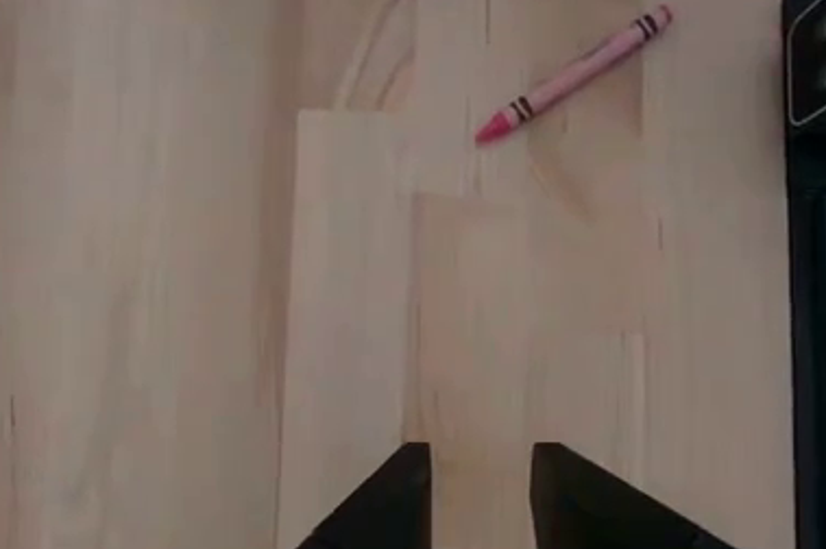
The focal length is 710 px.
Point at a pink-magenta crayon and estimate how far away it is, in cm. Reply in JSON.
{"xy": [622, 44], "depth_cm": 28.3}
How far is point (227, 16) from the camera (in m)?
0.289
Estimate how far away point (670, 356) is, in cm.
27.5
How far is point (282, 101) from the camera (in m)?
0.286
